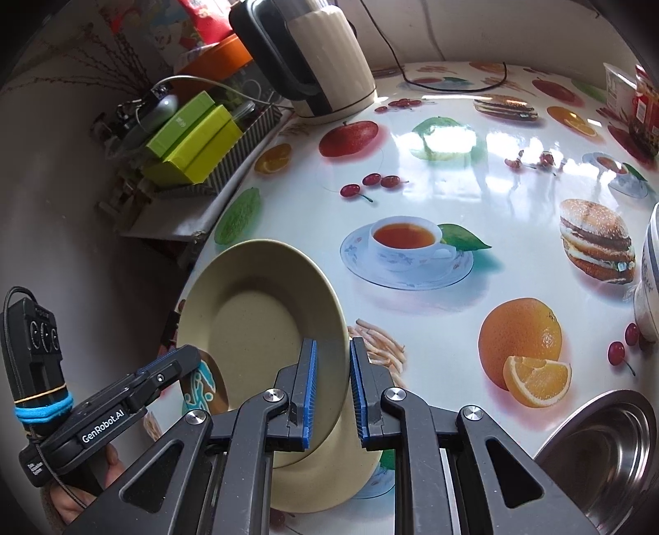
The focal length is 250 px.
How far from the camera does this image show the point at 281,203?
0.935 feet

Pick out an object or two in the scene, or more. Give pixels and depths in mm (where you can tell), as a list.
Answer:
- steel bowl (601, 457)
- cream kettle (321, 62): 247 mm

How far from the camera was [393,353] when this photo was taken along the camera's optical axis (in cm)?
16.5

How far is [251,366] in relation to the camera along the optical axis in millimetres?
148

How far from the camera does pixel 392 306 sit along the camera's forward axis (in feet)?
0.59

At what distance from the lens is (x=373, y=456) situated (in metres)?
0.13

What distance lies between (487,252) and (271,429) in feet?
0.59

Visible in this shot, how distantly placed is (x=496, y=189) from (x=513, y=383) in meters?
0.16

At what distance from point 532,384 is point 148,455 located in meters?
0.19

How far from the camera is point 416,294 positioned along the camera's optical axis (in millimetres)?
175

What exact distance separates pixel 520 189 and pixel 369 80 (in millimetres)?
282

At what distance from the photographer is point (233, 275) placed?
0.559ft

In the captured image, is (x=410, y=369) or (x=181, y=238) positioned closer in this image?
(x=410, y=369)

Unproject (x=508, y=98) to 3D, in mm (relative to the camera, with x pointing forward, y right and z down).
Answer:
(219, 253, -256)

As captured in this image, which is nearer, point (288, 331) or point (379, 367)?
point (379, 367)

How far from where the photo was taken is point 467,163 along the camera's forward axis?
0.20m

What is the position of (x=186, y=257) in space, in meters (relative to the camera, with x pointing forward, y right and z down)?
(0.794, -0.506, -0.077)

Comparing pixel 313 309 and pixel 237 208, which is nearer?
pixel 313 309
